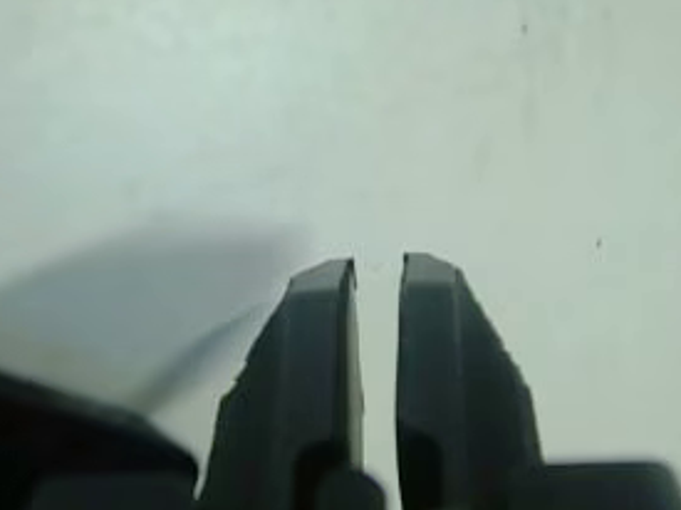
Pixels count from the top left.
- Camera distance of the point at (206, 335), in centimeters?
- ~12.0 centimeters
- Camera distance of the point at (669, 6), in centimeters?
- ~18.1 centimeters
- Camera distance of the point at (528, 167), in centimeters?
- ~16.1 centimeters
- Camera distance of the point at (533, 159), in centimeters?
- ~16.2 centimeters
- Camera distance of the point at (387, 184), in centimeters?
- ~13.7 centimeters
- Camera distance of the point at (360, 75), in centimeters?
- ~12.7 centimeters
